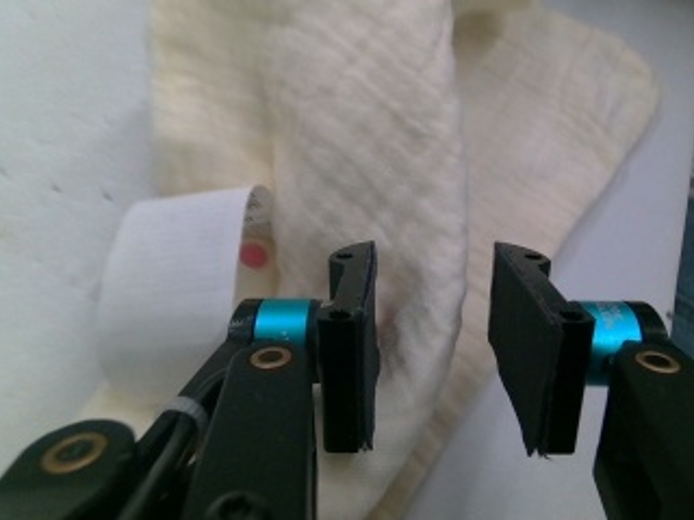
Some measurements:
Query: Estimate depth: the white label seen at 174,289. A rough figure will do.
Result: Approx. 11 centimetres.
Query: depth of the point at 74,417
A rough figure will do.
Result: Approx. 12 centimetres.
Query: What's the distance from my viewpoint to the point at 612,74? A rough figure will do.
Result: Approx. 21 centimetres.
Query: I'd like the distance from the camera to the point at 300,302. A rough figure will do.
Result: Approx. 8 centimetres.
